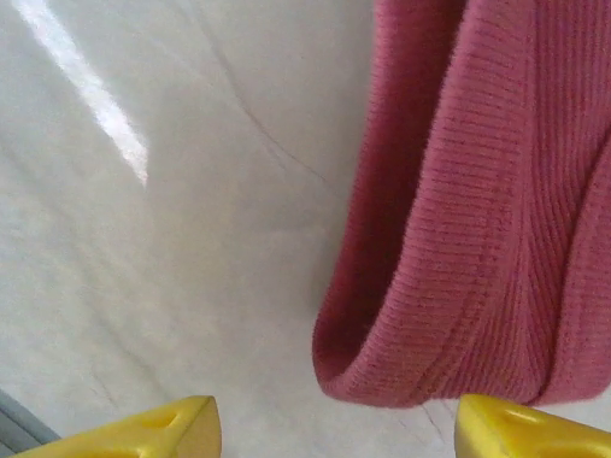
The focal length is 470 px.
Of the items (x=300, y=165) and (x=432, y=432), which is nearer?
(x=300, y=165)

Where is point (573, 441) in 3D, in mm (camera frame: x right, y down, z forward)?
(40, 32, 67)

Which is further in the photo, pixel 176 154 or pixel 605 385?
pixel 605 385

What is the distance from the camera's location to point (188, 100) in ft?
0.297

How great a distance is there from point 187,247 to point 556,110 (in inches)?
3.19

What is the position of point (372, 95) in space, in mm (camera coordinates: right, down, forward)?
(13, -25, 91)

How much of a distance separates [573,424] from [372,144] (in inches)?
2.37

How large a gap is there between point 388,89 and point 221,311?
0.206 ft

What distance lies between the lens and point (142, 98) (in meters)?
0.090

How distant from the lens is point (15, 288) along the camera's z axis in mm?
108

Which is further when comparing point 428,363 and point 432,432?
point 432,432

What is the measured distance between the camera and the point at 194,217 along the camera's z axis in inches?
4.01

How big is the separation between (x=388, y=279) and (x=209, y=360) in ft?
0.167

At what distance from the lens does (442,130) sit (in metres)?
0.084

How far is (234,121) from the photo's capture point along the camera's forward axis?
0.304 ft

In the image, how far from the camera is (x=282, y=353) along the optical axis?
120 millimetres

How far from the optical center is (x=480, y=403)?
0.081 m

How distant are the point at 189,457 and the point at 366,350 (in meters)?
0.041

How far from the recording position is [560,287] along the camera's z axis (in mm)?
105

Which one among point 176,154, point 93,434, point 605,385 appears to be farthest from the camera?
point 605,385

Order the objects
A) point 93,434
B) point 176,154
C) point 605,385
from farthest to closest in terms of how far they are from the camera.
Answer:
point 605,385, point 176,154, point 93,434

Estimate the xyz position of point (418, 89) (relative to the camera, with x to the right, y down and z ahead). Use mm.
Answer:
(22, -26, 89)
